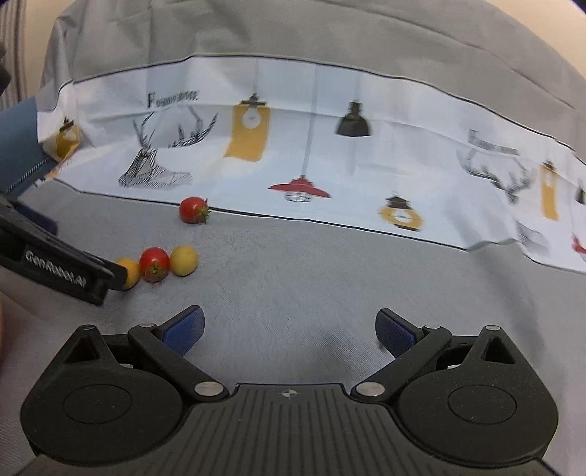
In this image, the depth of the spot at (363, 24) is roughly 34.3 centimeters.
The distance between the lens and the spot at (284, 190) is 35.5 centimeters.
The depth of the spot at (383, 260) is 27.0 centimeters.
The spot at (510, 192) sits 36.7 centimeters from the camera.
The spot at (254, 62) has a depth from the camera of 37.0 centimeters.
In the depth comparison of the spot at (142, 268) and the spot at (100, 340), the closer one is the spot at (100, 340).
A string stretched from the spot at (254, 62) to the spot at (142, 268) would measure 35.8 centimeters.
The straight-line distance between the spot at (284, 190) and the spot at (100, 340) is 30.8 centimeters.
